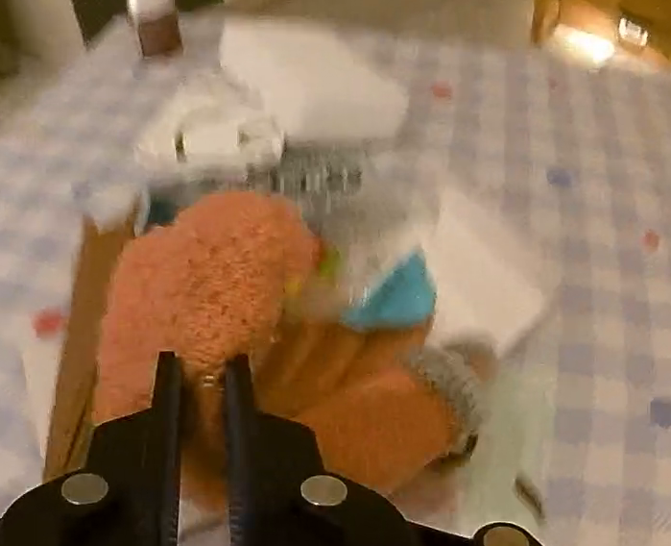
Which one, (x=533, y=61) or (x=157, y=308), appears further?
(x=533, y=61)

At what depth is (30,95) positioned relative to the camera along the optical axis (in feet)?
3.75

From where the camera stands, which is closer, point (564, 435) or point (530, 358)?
point (564, 435)

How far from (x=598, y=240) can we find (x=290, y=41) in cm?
20.3

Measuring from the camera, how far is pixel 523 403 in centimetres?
21.6

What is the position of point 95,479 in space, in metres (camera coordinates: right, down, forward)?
(-0.032, 0.029, 0.074)

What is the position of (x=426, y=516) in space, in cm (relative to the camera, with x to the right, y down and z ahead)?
(3.4, 8.1, 18.7)

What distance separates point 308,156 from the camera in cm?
28.7

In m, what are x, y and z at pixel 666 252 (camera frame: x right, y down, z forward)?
(0.171, -0.007, 0.269)

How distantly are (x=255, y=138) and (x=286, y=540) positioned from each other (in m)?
0.24

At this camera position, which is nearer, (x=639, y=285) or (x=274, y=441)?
(x=274, y=441)

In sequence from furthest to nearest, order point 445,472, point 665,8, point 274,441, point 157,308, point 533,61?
point 665,8 > point 533,61 > point 445,472 > point 157,308 > point 274,441

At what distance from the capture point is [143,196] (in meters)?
0.28

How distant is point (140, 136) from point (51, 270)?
0.310ft

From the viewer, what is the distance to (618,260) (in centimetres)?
26.5

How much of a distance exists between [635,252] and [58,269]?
281 mm

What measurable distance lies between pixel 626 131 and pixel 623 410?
197 mm

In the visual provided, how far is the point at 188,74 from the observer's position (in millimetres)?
373

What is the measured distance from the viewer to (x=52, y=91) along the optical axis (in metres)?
0.37

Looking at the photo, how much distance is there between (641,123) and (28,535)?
15.39 inches

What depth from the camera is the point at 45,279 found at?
25.2cm

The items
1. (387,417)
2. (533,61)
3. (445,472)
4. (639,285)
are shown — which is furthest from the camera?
(533,61)

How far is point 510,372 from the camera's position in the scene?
8.88 inches
